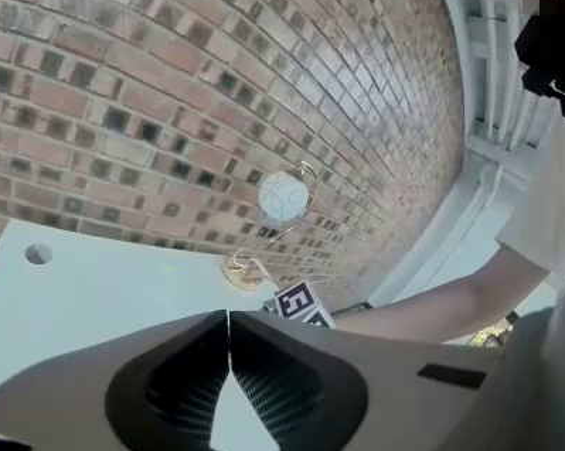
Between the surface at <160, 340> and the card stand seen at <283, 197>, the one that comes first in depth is the surface at <160, 340>.
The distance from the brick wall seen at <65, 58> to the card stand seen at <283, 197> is 22.9 inches.
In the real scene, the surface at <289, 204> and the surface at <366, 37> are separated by 24.6 inches, point to point.
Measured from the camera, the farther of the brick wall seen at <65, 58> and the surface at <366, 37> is the surface at <366, 37>.
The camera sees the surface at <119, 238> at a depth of 19.1 inches.
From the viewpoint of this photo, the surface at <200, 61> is 13.9 inches away.
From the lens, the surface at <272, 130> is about 22.6 inches away.
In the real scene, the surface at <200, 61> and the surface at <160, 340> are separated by 19.9 inches, point to point.
